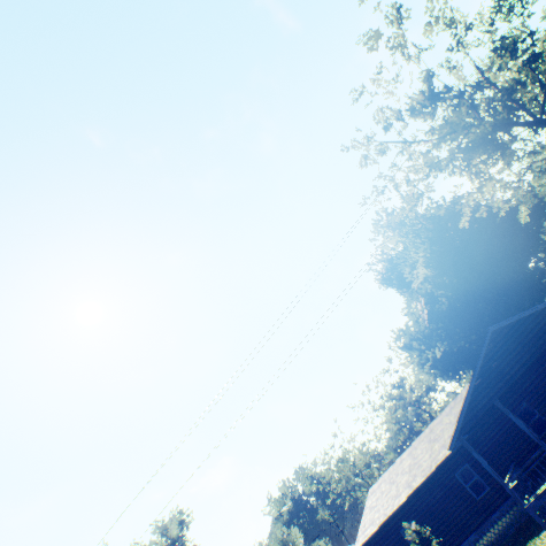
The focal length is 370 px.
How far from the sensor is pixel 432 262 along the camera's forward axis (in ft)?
123

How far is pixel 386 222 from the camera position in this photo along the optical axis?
137ft

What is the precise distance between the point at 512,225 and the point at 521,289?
37.4 ft

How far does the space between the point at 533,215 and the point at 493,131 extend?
1457 inches

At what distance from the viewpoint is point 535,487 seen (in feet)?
56.2

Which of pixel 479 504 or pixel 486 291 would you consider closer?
pixel 479 504

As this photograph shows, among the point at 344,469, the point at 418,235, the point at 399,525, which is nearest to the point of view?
the point at 399,525

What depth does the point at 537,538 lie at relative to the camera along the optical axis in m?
15.4

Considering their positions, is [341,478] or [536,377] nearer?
[536,377]

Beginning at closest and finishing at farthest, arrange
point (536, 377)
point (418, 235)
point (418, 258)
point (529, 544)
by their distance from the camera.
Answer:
point (529, 544), point (536, 377), point (418, 258), point (418, 235)

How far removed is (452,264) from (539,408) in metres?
20.2

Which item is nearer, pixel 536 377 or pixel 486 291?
pixel 536 377

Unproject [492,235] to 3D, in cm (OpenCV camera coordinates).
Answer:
(2825, -496, 4410)

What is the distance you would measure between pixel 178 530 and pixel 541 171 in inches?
3503

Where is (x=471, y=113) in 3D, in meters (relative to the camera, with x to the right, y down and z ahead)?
(10.54, -8.42, 17.85)

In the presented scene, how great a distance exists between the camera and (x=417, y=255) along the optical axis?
126 feet

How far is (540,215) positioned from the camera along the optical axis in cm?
4459

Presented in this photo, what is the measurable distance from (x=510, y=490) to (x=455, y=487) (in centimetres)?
627

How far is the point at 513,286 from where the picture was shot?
3591 cm

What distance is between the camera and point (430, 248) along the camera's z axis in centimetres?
4103

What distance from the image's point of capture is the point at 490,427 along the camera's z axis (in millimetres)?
20969

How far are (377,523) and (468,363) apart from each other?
24109 millimetres

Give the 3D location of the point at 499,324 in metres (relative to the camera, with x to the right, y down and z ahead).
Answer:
(11.04, 2.43, 16.94)
